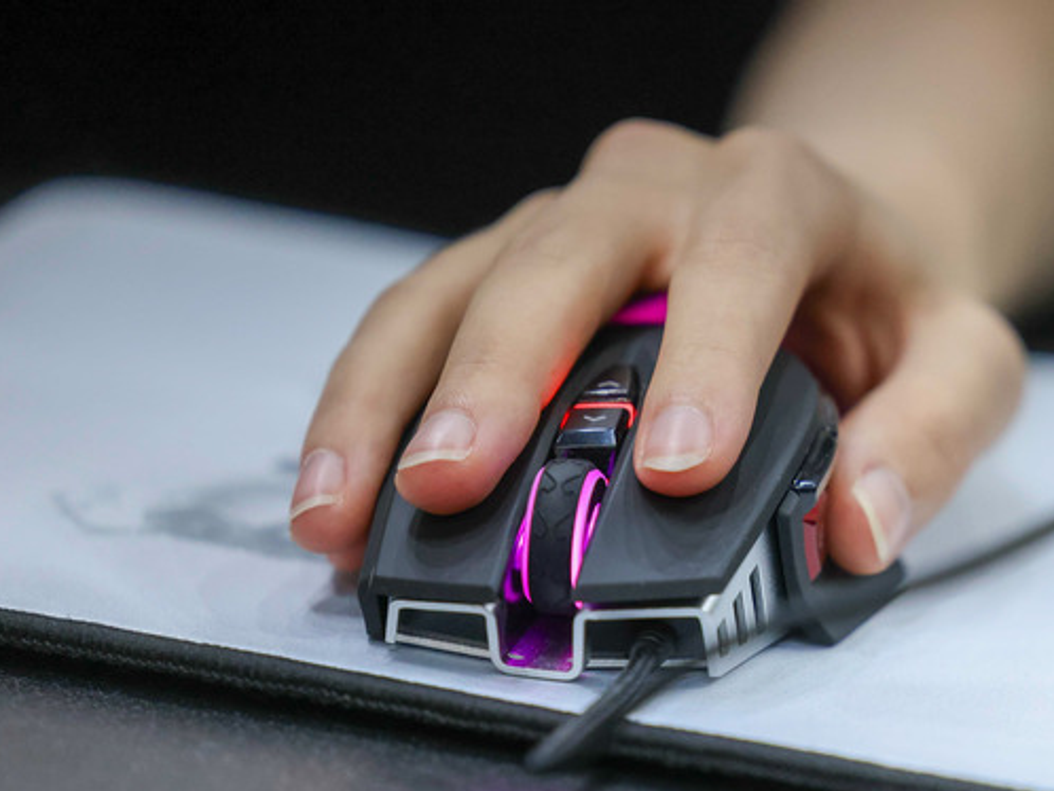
Input: How broad is the gaming mouse at pixel 623,536? A rough figure will do. Say it as you would aloud.
Output: Seventy-two millimetres.
Input: How broad is the mouse cable at pixel 610,705? A rough figure will do. Say it as you would aloud.
Output: Five millimetres.
Input: How far is the mouse cable at pixel 610,705 from where the picture was taken? A rough figure will do. Say it as you would aloud.
Output: Three hundred twenty-four millimetres.
Input: Estimate the real-world distance between the gaming mouse at pixel 623,536 and the mouse cable at pixel 610,705. A rough figure will do. Say it as you would aloud.
Output: Twenty-eight millimetres.
